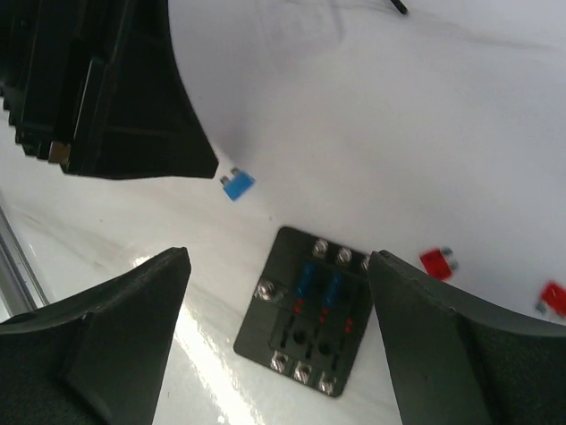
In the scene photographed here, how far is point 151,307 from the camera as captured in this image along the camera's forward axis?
0.11m

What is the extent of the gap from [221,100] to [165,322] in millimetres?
184

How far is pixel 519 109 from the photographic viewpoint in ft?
0.72

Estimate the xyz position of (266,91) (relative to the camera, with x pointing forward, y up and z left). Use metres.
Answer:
(0.254, 0.087, 0.012)

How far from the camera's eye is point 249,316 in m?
0.22

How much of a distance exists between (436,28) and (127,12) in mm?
206

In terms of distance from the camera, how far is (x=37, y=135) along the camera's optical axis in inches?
5.06

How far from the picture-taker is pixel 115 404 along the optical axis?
85 millimetres

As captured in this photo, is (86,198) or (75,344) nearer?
(75,344)

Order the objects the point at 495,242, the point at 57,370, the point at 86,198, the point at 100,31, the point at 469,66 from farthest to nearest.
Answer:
the point at 86,198
the point at 469,66
the point at 495,242
the point at 100,31
the point at 57,370

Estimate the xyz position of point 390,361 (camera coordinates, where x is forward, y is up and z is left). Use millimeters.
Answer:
(121, -52, -37)

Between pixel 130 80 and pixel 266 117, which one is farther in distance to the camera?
pixel 266 117

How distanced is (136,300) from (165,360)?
0.125 ft

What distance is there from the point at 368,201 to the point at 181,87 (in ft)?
0.43

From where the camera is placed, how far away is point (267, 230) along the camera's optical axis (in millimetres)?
232

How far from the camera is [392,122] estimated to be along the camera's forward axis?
23.3 centimetres

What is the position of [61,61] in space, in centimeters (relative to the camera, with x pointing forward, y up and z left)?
(12.3, 5.3, 7.8)

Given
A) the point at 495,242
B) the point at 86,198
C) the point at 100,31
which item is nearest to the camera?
the point at 100,31

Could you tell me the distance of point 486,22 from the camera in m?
0.23

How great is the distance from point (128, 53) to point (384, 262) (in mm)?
133

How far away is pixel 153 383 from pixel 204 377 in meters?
0.12

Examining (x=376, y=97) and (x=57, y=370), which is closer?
(x=57, y=370)

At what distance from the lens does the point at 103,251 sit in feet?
0.82
